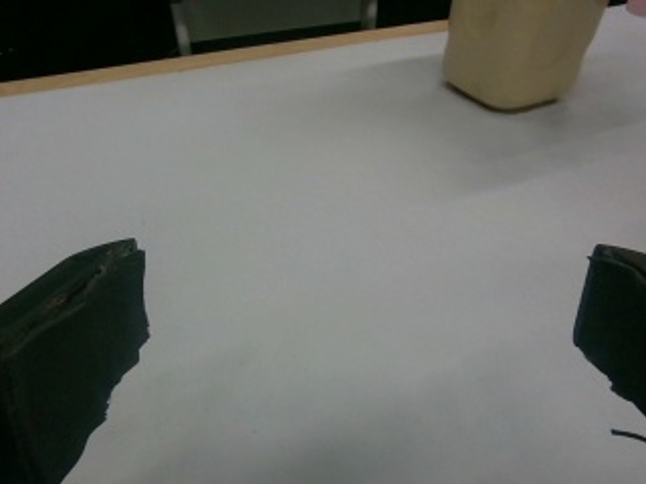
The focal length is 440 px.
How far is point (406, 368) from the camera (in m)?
0.167
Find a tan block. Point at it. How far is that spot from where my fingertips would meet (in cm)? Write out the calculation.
Where the fingertips would meet: pixel (356, 271), depth ≈ 11.4 cm
Tan block: pixel (517, 51), depth ≈ 29.4 cm
Forward = object depth - fingertip depth = 29.4 - 11.4 = 18.0 cm
Right of the fingertips ≈ 12.4 cm
Down from the fingertips ≈ -13.6 cm
Distance = √(forward² + right² + down²) = √(18.0² + 12.4² + (-13.6)²) = 25.7 cm
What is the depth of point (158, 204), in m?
0.243
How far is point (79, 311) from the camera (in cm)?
6.7
